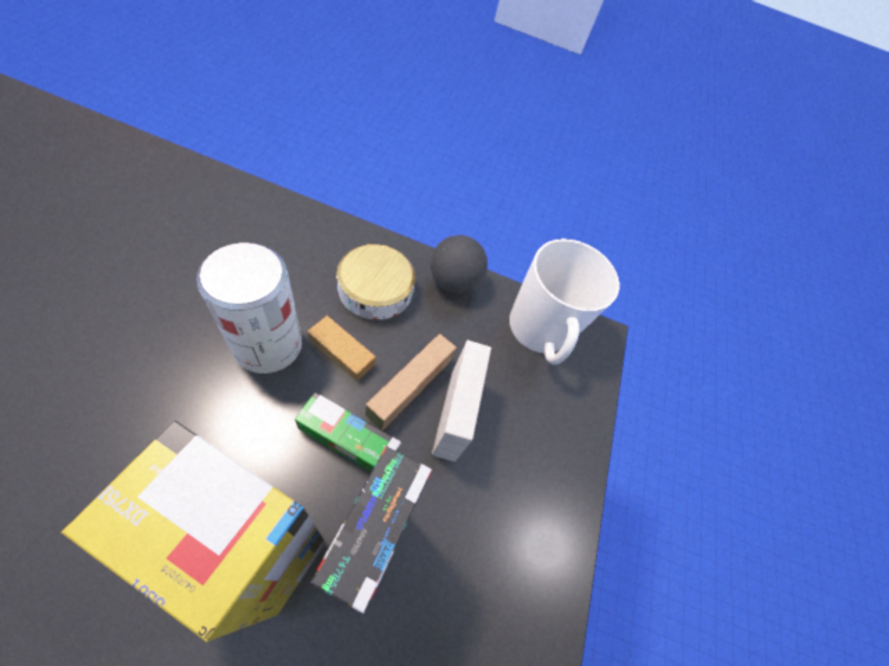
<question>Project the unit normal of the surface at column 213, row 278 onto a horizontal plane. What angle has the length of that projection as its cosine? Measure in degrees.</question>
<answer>90</answer>
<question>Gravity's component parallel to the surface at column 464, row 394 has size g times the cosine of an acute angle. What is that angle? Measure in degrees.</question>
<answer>90</answer>
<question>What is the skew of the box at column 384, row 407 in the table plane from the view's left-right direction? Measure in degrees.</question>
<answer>50</answer>
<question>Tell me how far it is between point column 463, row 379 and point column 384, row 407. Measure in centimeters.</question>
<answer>7.9</answer>
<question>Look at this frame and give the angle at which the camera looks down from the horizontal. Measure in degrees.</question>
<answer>58</answer>
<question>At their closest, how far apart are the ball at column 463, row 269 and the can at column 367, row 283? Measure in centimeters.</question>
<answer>2.0</answer>
